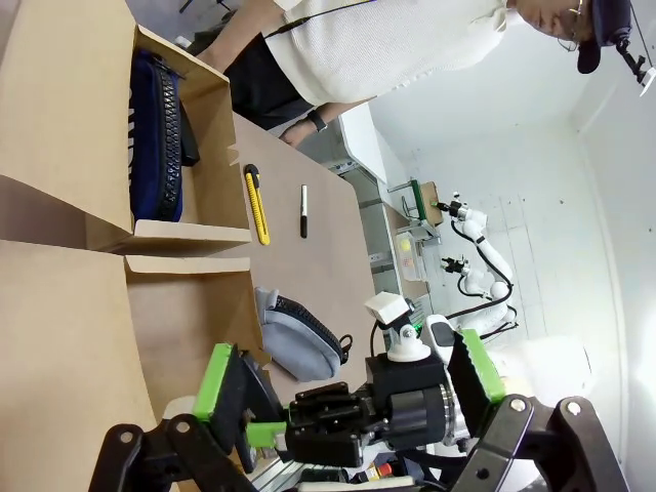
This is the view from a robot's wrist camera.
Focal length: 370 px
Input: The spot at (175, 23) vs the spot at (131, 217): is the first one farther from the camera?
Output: yes
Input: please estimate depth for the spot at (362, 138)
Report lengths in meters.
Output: 1.536
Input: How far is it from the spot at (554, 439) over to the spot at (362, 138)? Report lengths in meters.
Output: 1.552
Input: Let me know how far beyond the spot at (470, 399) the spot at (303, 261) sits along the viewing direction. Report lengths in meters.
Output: 0.658
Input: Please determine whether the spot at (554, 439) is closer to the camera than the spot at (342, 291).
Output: yes
